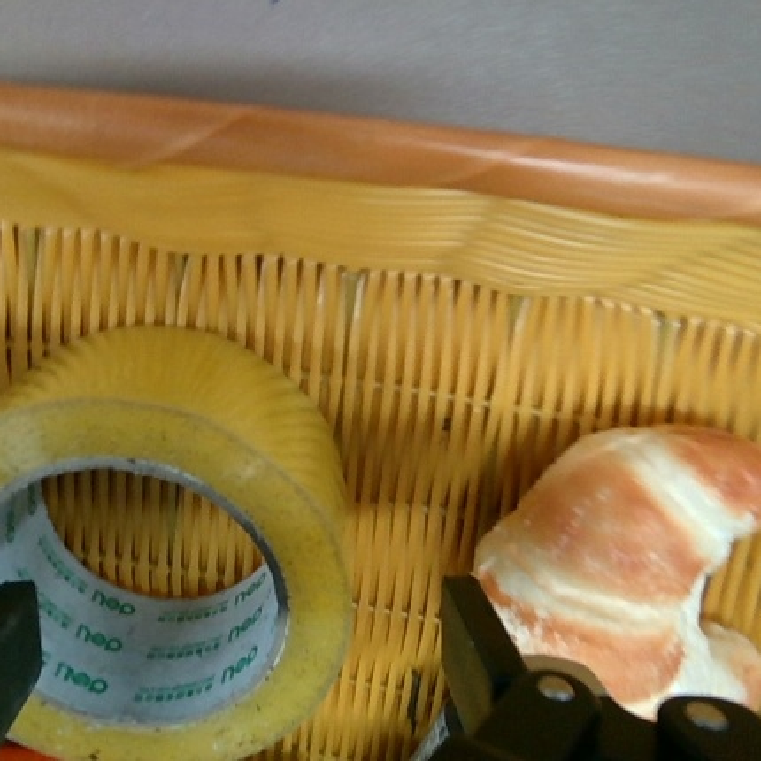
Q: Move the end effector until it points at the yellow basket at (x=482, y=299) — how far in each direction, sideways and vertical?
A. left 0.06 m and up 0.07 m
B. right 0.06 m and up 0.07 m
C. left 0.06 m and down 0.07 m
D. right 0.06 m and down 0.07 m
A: B. right 0.06 m and up 0.07 m
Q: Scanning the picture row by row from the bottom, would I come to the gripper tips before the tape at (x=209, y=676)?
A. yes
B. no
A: B. no
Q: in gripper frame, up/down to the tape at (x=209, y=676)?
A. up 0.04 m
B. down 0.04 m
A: B. down 0.04 m
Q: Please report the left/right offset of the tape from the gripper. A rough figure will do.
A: Left 0.01 m.
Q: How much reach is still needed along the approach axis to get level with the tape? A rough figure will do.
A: 0.02 m.
